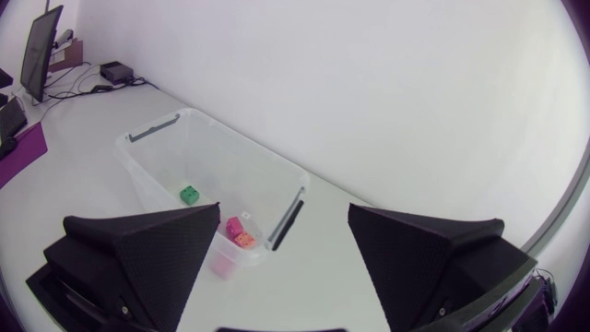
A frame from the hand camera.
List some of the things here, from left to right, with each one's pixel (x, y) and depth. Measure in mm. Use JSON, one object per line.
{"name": "clear plastic bin", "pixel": [162, 157], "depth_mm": 368}
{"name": "green block", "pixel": [189, 195], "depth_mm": 406}
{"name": "pink block", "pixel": [234, 228], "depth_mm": 376}
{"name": "orange block", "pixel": [243, 240], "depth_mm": 367}

